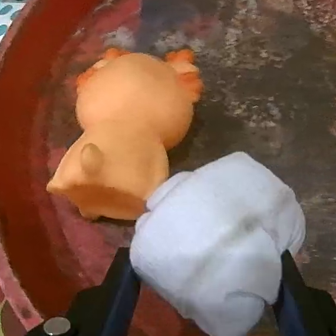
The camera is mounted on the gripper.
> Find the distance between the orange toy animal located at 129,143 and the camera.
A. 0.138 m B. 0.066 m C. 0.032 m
A
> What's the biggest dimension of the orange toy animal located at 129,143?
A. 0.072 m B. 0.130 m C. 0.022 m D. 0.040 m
A
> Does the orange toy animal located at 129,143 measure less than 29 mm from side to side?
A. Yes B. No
B
